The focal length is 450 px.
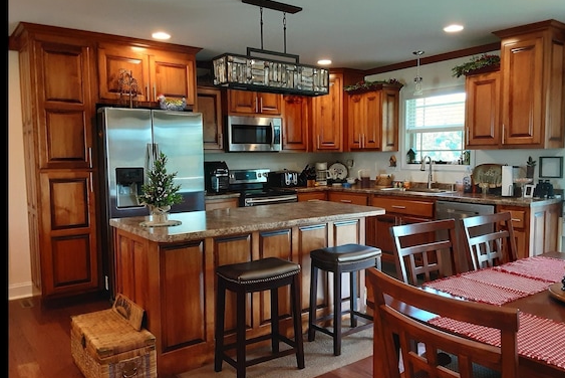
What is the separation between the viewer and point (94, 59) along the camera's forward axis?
415 cm

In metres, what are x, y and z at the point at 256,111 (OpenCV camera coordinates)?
(-0.32, -0.95, 5.50)

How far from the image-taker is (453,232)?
237 cm

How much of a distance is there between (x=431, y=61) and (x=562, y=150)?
1.79m

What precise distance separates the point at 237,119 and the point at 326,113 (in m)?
1.31

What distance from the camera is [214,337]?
2.90 m

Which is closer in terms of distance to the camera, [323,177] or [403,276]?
[403,276]

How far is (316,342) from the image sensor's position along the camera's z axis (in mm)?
3170

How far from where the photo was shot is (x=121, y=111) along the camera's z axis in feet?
13.2

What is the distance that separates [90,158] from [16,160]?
792mm

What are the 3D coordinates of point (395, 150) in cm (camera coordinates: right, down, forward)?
(145, -50, 570)

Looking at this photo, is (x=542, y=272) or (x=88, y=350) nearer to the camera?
(x=542, y=272)

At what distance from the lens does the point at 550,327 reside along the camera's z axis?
147 centimetres

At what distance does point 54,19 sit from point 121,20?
529 mm

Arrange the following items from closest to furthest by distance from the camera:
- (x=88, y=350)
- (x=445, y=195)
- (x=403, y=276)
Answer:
(x=403, y=276), (x=88, y=350), (x=445, y=195)

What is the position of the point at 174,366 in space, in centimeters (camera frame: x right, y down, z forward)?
(-66, 108, 275)

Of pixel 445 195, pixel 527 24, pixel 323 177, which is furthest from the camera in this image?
pixel 323 177

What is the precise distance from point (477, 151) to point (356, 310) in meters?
2.41

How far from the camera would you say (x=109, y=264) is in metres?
4.13

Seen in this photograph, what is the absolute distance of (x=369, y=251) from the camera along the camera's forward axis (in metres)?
3.06

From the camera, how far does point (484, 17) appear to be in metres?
3.68

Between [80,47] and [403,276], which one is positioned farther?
[80,47]

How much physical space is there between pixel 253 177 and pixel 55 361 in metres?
3.32
